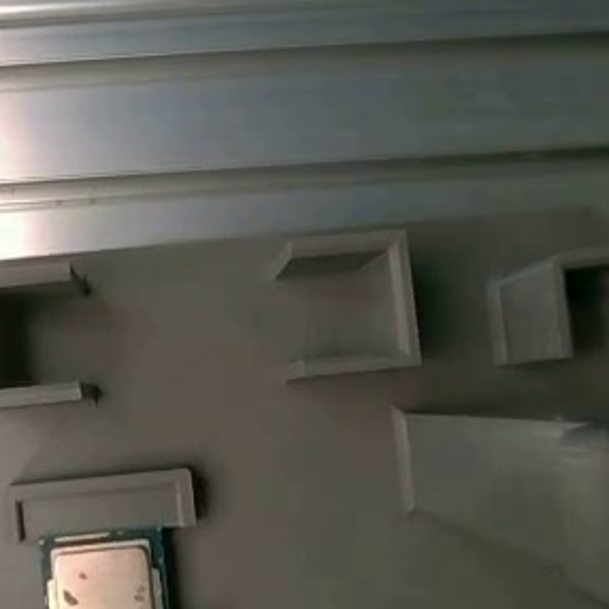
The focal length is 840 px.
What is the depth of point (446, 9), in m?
0.284
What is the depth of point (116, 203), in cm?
27.9
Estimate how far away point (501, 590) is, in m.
0.269
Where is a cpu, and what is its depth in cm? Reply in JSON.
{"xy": [107, 597], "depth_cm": 25.3}
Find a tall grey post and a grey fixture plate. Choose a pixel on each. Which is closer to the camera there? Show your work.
Tall grey post: pixel (578, 488), depth ≈ 13.8 cm
Grey fixture plate: pixel (250, 386), depth ≈ 27.0 cm
Comparison: 13.8 < 27.0
Closer: tall grey post
